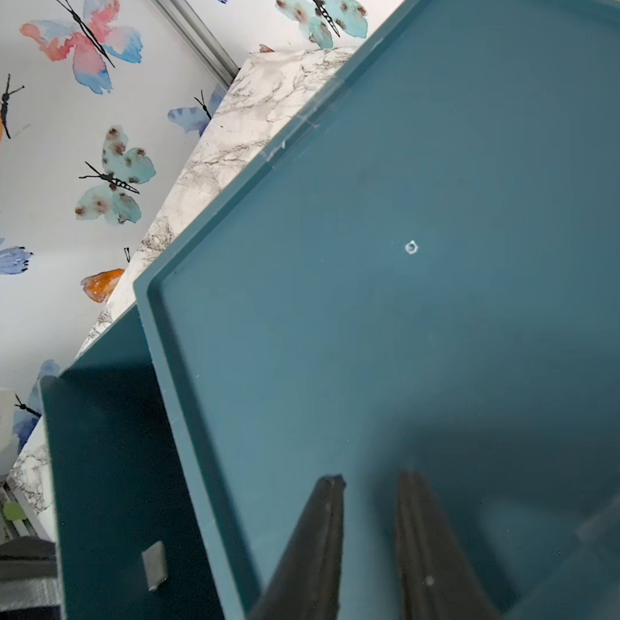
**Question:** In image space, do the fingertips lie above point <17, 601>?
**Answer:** Yes.

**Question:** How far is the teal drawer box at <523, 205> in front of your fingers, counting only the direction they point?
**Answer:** Around 53 mm to go.

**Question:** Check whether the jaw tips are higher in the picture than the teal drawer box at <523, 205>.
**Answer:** No.

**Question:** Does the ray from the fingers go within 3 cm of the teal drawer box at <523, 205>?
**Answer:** No

